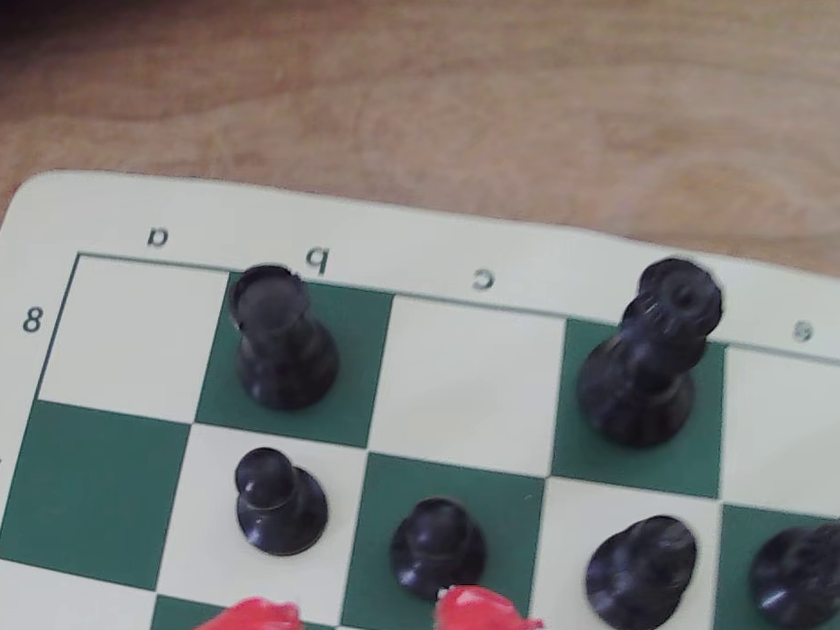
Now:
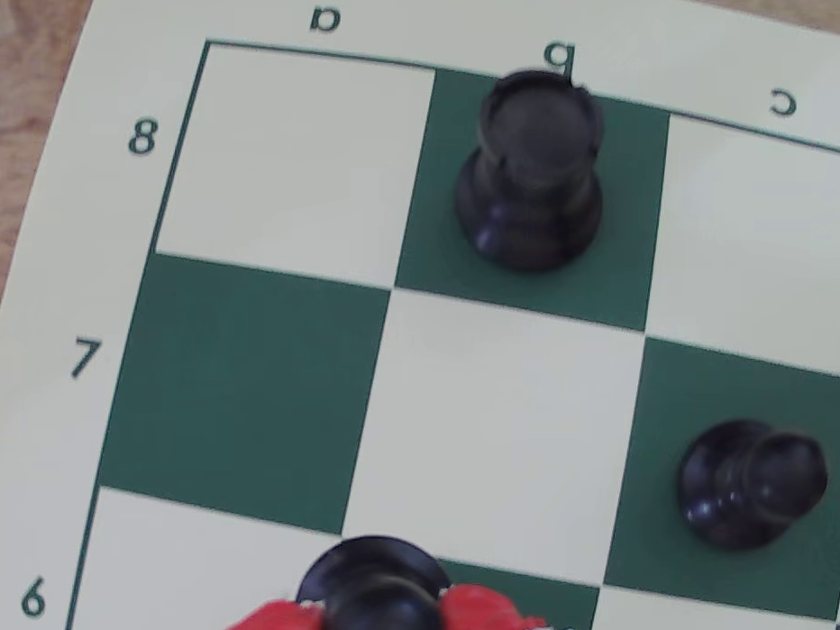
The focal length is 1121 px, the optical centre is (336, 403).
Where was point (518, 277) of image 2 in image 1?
[280, 414]
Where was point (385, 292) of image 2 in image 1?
[187, 426]
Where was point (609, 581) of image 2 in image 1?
[343, 623]
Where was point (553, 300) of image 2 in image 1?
[302, 428]
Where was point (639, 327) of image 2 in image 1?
[363, 445]
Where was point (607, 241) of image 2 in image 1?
[342, 387]
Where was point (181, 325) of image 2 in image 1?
[54, 450]
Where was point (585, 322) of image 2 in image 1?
[323, 442]
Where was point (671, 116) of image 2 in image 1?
[395, 296]
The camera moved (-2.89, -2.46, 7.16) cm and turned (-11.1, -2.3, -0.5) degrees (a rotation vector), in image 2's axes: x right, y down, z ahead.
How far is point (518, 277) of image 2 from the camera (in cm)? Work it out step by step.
Match in image 1: (280, 414)
Lens distortion: small
Corrected for the turn = (280, 414) rotated by (11.1, 2.3, 0.5) degrees = (325, 194)
Shift in x = 325 - 518 = -193 px
Pixels from centre = 325 - 336 = -11 px
Depth = (focal length · move right - pixels from centre · move ahead) / shift = (1121 · (-2.89) - (-11) · 7.16) / (-193) = (-3239.69 - (-78.76)) / (-193) = -3160.93 / (-193) = 16.4 cm
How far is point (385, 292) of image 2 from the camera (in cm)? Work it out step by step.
Match in image 1: (187, 426)
Lens distortion: small
Corrected for the turn = (187, 426) rotated by (11.1, 2.3, 0.5) degrees = (232, 206)
Shift in x = 232 - 385 = -153 px
Pixels from centre = 232 - 336 = -104 px
Depth = (focal length · move right - pixels from centre · move ahead) / shift = (1121 · (-2.89) - (-104) · 7.16) / (-153) = (-3239.69 - (-744.64)) / (-153) = -2495.05 / (-153) = 16.3 cm
